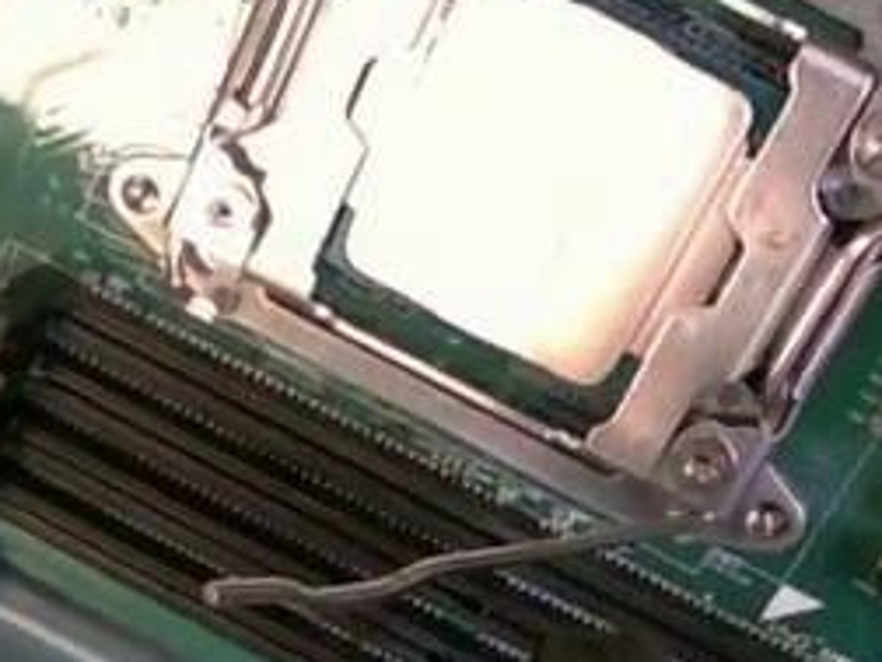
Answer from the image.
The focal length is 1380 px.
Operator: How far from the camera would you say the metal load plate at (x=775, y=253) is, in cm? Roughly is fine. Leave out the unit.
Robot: 17
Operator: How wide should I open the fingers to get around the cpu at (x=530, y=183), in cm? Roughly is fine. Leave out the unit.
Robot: 4
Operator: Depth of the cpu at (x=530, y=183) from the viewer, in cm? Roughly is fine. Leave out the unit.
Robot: 17
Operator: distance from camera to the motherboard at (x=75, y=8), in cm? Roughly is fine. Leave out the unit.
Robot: 18
